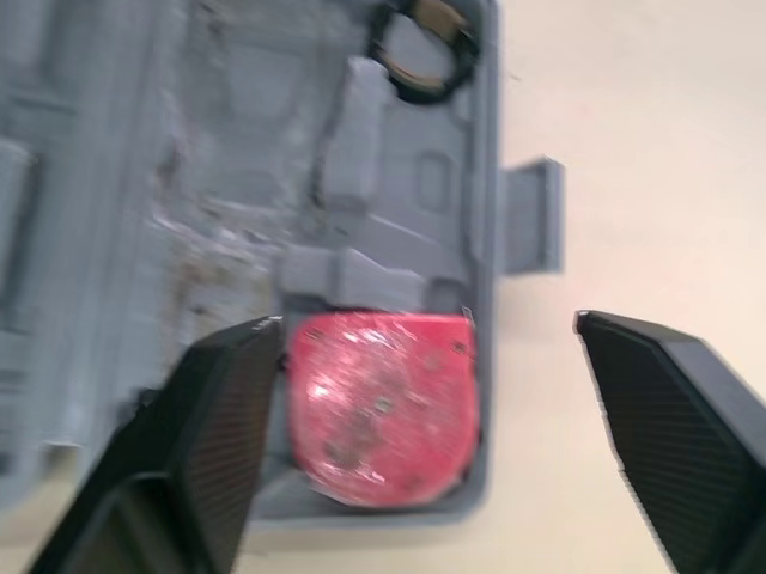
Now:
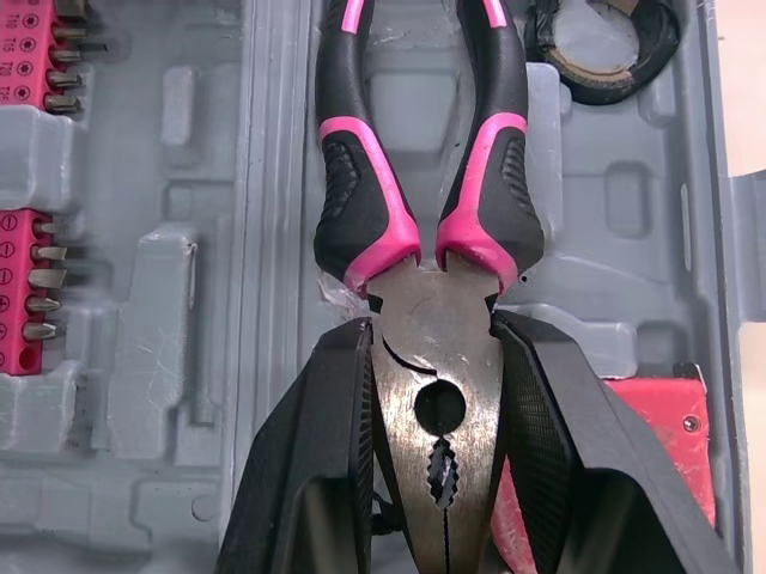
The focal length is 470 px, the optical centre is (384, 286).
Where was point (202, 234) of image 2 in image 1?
[41, 154]
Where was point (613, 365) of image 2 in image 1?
[403, 303]
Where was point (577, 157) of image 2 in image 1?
[395, 141]
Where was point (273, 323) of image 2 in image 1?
[106, 242]
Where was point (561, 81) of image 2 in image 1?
[389, 79]
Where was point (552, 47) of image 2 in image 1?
[381, 50]
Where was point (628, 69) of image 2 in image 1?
[441, 80]
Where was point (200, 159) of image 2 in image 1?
[47, 84]
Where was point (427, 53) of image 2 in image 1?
[282, 36]
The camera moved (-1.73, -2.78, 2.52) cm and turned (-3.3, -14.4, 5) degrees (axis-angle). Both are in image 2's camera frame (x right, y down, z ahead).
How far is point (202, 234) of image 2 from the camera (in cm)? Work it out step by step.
Match in image 1: (41, 154)
Lens distortion: small
Corrected for the turn = (41, 154) rotated by (3.3, 14.4, -5) degrees = (184, 166)
Shift in y = 166 − 234 = -68 px
Pixels from centre = 166 − 286 = -120 px
Depth = (focal length × move down − pixels from centre × move ahead) / shift = (470 × (-2.78) − (-120) × 2.52) / (-68) = (-1306.6 − (-302.4)) / (-68) = -1004.2 / (-68) = 14.8 cm
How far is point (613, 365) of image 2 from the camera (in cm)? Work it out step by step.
Match in image 1: (403, 303)
Lens distortion: small
Corrected for the turn = (403, 303) rotated by (3.3, 14.4, -5) degrees = (525, 269)
Shift in y = 269 − 365 = -96 px
Pixels from centre = 269 − 286 = -17 px
Depth = (focal length × move down − pixels from centre × move ahead) / shift = (470 × (-2.78) − (-17) × 2.52) / (-96) = (-1306.6 − (-42.84)) / (-96) = -1263.76 / (-96) = 13.2 cm
